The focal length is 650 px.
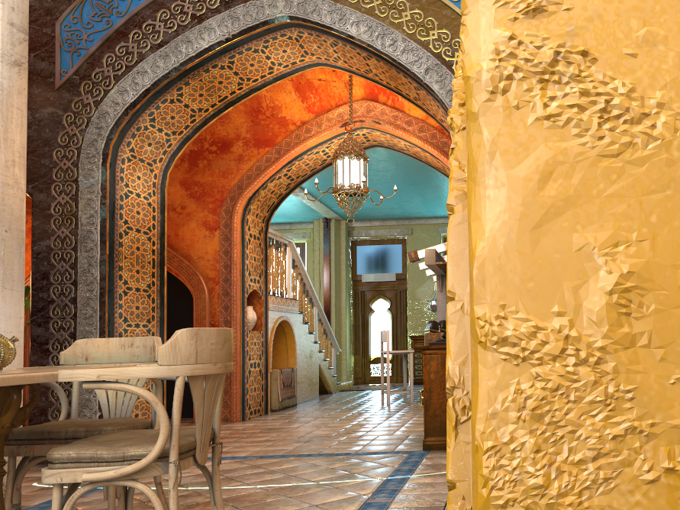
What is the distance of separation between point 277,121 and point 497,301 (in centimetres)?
1016

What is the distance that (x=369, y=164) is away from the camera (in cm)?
1257

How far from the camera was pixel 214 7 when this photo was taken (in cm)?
734

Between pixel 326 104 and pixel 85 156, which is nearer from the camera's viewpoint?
pixel 85 156

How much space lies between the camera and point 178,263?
34.8 ft

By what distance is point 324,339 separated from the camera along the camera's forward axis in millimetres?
14832

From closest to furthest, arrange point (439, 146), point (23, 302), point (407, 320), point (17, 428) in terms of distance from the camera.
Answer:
point (17, 428) < point (23, 302) < point (439, 146) < point (407, 320)

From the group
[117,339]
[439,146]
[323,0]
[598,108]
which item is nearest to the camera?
[598,108]

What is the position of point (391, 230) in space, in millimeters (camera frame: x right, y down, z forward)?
(1376, -651, 17810)

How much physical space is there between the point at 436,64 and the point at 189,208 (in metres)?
5.29

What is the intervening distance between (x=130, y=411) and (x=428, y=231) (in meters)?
13.7

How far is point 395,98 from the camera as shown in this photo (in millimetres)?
9925

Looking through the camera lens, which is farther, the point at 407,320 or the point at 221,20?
the point at 407,320

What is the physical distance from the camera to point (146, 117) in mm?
7658

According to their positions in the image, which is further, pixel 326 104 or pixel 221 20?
pixel 326 104

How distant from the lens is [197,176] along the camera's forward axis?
10.7 m

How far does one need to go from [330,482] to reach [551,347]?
485cm

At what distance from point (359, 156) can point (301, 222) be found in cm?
952

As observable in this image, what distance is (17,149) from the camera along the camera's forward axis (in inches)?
209

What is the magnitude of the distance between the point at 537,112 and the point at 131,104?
7.32 meters

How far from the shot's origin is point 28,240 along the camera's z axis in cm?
1127

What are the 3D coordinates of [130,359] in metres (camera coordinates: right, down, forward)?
(-1.30, 0.68, 4.60)

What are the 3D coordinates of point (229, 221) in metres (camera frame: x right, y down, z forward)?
(-1.60, -0.47, 10.49)
